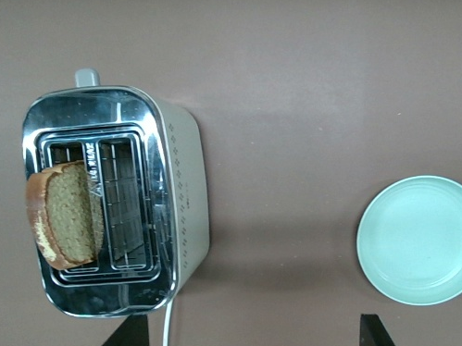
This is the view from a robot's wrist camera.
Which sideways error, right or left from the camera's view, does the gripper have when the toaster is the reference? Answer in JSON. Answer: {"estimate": "right"}
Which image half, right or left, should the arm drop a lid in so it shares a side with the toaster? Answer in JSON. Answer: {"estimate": "left"}
